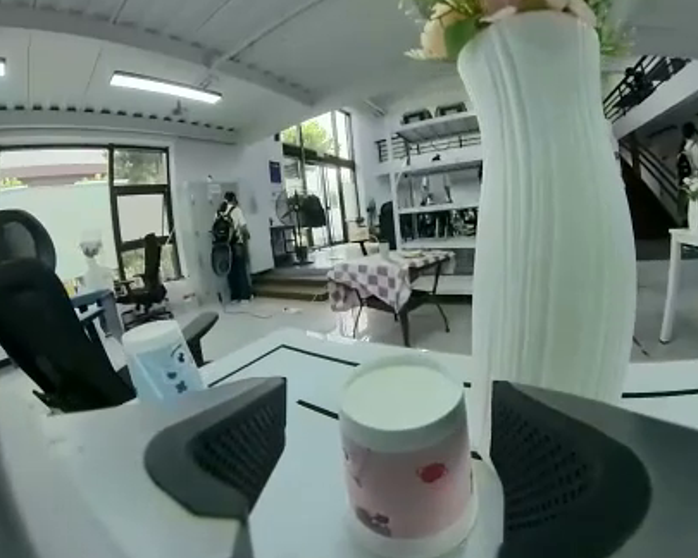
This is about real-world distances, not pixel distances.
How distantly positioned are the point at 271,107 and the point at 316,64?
4.287 feet

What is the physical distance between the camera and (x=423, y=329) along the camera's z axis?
6.957 feet

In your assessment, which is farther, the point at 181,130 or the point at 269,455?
the point at 181,130

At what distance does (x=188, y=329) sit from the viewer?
79.8cm

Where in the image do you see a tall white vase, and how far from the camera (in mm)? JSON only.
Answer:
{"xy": [550, 171], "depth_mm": 84}

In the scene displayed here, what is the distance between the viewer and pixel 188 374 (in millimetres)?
221

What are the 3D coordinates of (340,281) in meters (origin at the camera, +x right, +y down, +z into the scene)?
(-0.064, 0.019, 1.893)

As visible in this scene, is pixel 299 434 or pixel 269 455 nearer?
pixel 269 455

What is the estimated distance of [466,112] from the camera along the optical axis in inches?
79.74

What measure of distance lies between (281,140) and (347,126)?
1598 mm

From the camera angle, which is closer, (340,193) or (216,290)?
(216,290)

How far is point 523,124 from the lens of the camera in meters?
0.09

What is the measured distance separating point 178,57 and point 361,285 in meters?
2.70

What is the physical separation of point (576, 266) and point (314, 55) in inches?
134.95

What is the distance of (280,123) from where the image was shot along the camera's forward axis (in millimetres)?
3777

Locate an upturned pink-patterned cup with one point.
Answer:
[405,472]

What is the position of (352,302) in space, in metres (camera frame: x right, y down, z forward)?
(0.024, 0.178, 1.986)

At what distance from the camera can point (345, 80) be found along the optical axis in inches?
116.45

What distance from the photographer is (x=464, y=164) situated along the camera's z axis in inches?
88.96
